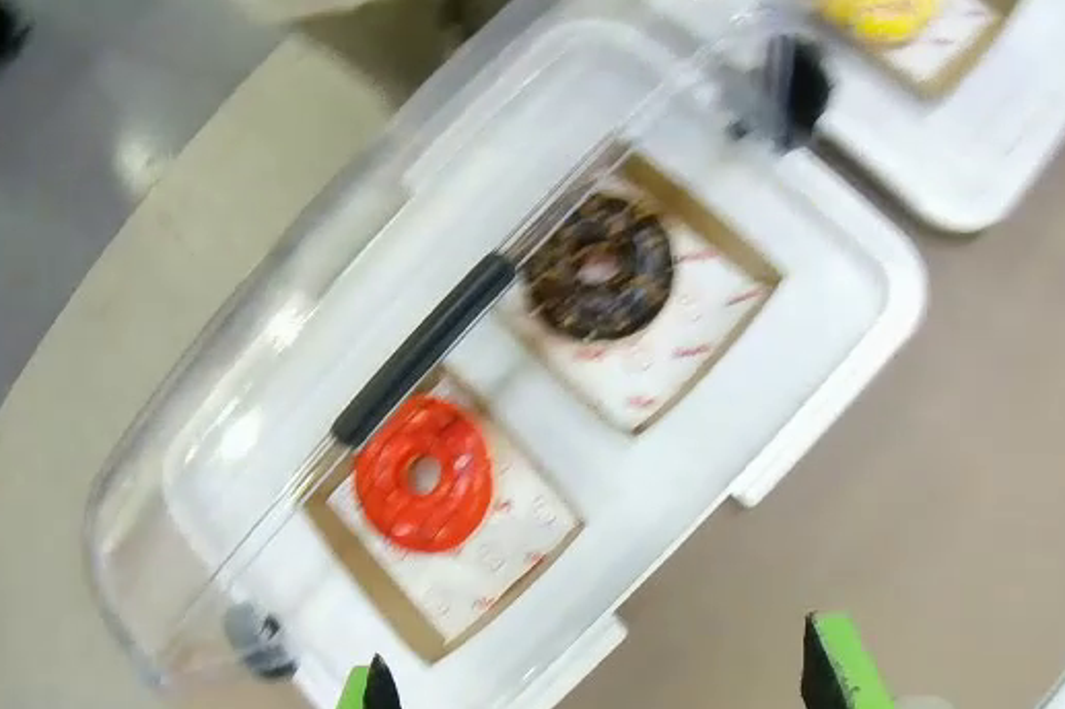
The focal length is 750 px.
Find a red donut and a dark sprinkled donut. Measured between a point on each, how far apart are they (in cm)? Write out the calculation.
Red donut: pixel (437, 518), depth ≈ 42.8 cm
Dark sprinkled donut: pixel (598, 277), depth ≈ 42.9 cm
Offset in the image plane ≈ 16.9 cm
Depth offset = 42.9 - 42.8 = 0.1 cm
Distance = √(offset in the image plane² + depth offset²) = √(16.9² + 0.1²) = 16.9 cm
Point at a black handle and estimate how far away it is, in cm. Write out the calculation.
Position in the image: (493, 275)
Edges: (337, 441), (507, 258)
Size in the image = √((507 - 337)² + (441 - 258)²) = 250 px
Real size ≈ 9.2 cm
Depth = focal length · real size / size in the image = 750 · 9.2 / 250 = 27.6 cm
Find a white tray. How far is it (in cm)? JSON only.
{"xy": [845, 306], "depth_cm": 41.9}
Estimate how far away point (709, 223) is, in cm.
42.6
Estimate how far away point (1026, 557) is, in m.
0.39
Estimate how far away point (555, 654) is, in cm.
43.1
